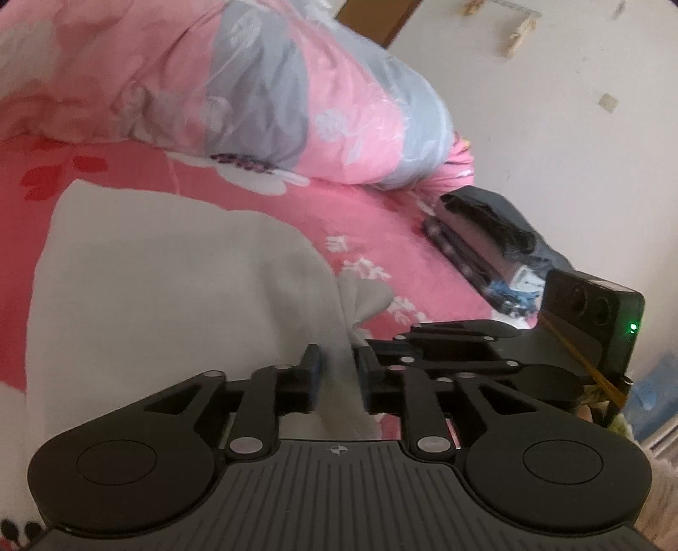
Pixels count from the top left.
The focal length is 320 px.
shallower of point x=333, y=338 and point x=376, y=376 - Point x=376, y=376
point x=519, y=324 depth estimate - 519 mm
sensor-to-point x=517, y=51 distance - 1144 mm
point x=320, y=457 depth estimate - 58 mm
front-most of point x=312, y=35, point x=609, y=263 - Point x=312, y=35
